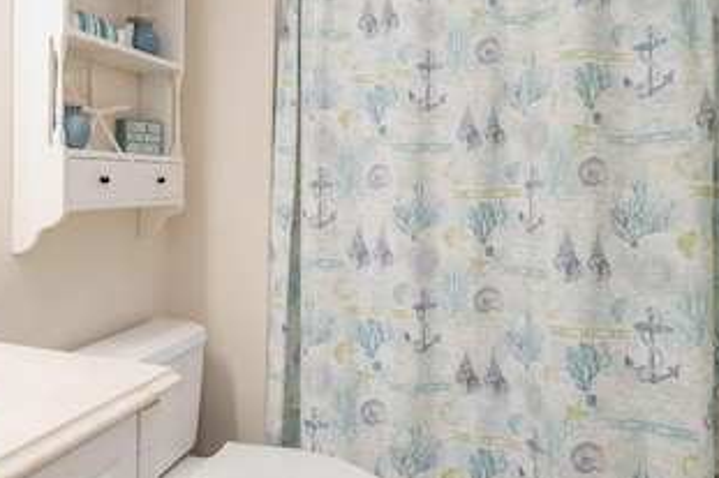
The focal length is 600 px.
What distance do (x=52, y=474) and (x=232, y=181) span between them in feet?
4.24

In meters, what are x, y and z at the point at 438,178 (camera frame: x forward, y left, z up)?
(1.77, -0.20, 0.18)

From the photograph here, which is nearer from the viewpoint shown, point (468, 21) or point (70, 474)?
point (70, 474)

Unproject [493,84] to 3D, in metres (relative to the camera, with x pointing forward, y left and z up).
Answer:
(1.72, -0.35, 0.43)

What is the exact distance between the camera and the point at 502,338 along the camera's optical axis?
1765mm

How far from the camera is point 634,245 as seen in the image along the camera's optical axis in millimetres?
1660

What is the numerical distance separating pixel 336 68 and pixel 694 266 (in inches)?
39.9

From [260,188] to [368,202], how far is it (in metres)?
0.34

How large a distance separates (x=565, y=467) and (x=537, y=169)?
744 millimetres

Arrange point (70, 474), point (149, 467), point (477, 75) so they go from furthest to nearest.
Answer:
point (477, 75) > point (149, 467) > point (70, 474)

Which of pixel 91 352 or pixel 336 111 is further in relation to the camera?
pixel 336 111

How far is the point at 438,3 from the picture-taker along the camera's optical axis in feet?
5.66

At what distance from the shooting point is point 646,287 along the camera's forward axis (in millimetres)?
1648

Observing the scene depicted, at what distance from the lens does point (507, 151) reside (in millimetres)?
1725

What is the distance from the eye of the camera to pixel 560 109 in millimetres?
1644

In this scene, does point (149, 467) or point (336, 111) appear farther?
point (336, 111)

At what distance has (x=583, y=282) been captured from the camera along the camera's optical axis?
1663mm

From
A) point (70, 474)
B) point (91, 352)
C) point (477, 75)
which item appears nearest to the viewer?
point (70, 474)

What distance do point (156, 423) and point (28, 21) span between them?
93 cm

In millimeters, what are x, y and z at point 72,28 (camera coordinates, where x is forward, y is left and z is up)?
(1234, 657, 483)

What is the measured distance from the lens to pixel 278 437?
187 centimetres

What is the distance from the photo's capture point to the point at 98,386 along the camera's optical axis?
0.81 meters

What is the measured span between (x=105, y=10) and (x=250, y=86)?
0.50 meters
